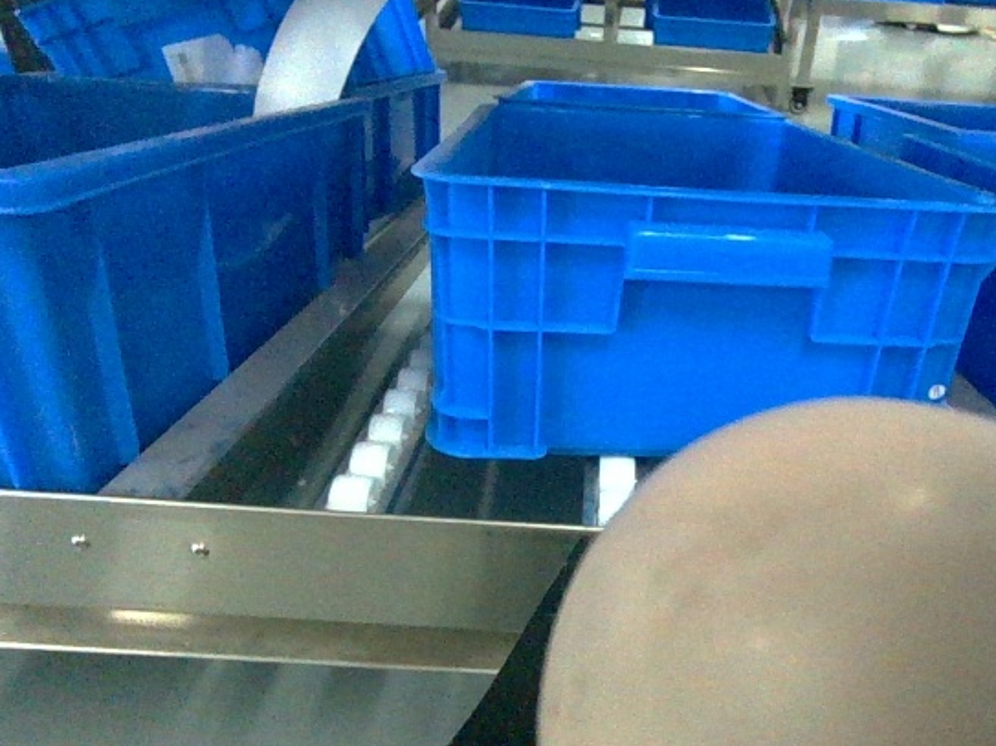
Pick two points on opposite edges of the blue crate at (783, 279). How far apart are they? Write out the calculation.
True span ≈ 29.8 cm
Endpoints: (433, 279), (982, 279)
Span in pixels = 982 - 433 = 549 px
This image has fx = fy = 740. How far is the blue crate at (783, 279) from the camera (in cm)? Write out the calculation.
Distance from the camera = focal length * true span / span in pixels = 740 * 29.8 / 549 = 40.2 cm
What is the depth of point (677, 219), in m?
0.379
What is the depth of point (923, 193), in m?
0.471
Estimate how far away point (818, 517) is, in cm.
7.7
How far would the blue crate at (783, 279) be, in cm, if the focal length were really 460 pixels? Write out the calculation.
Distance from the camera = focal length * true span / span in pixels = 460 * 29.8 / 549 = 25.0 cm
